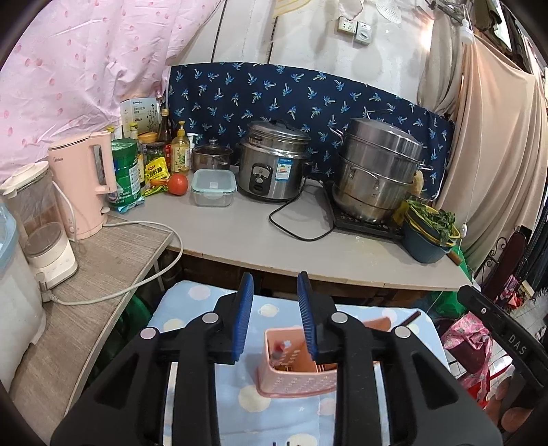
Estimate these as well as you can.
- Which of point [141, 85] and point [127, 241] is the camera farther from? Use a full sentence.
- Between point [141, 85] and point [127, 241], the more distant from the lens is point [141, 85].
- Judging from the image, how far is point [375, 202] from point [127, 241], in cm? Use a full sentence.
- A string stretched from point [375, 202] to point [127, 241] would measure 69.9 cm.
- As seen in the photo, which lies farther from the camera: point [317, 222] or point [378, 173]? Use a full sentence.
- Given point [317, 222] and point [378, 173], the farther one from the lens is point [317, 222].
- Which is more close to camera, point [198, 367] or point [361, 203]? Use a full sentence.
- Comparing how far point [198, 367] and point [361, 203] are from the camera, the nearer is point [198, 367].
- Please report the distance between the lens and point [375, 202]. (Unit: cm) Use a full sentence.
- Point [375, 202] sits 60.5 cm from the camera.
